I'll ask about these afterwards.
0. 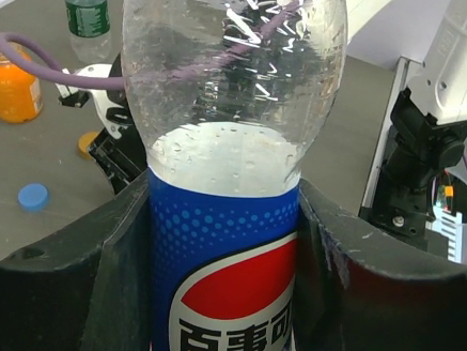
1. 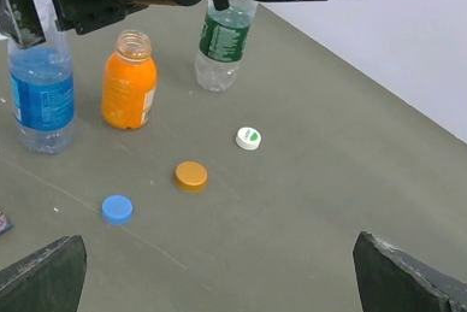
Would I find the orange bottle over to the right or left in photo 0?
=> left
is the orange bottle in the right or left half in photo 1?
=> left
